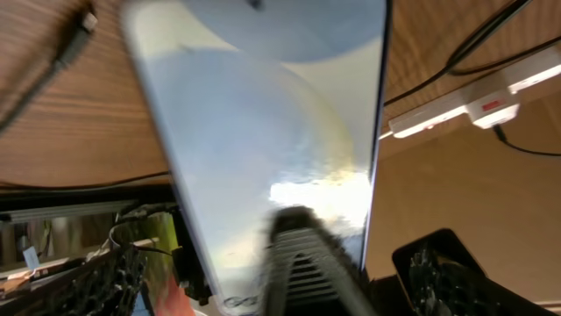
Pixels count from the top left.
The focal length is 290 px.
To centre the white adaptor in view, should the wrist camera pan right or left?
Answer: right
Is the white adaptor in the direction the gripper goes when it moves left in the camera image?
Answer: no
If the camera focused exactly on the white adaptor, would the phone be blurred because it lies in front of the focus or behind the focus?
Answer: in front of the focus
